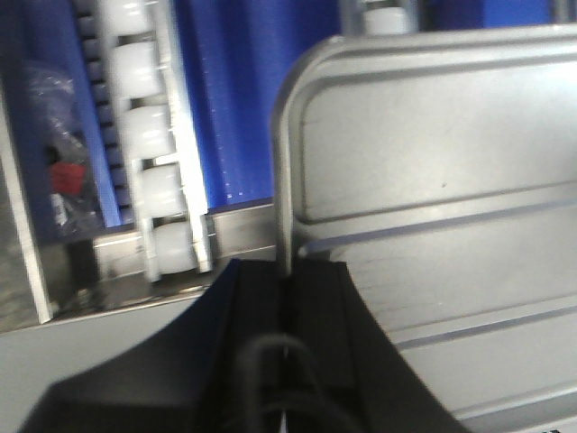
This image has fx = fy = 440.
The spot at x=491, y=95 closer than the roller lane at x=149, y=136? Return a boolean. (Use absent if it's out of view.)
true

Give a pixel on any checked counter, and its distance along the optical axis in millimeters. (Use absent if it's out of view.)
absent

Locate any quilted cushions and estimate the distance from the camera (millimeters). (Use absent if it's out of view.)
absent

